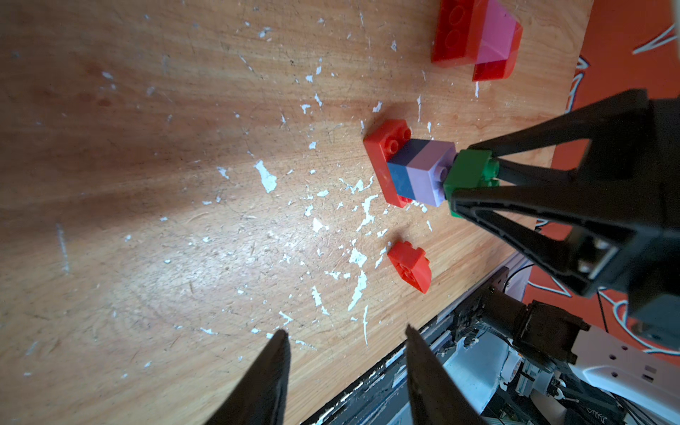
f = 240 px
[request] With a reach of 0.048 metres from the fingertips, would the gripper be able to touch the blue brick at (401, 172) without moving the arm? Answer in JSON.
[reply] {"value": false}
[request] Does moving the gripper forward 0.16 metres result in the fingertips stopping short of the lilac brick at (430, 172)? Answer in JSON.
[reply] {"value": false}
[request] How must the red base brick at (383, 158) translate in the camera frame (left/right, up/down, forward/back) to arrive where the lilac brick at (430, 172) is? (in meters) Use signs: + is right and up and forward. Answer in JSON.
[reply] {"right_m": 0.027, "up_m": -0.013, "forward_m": -0.025}
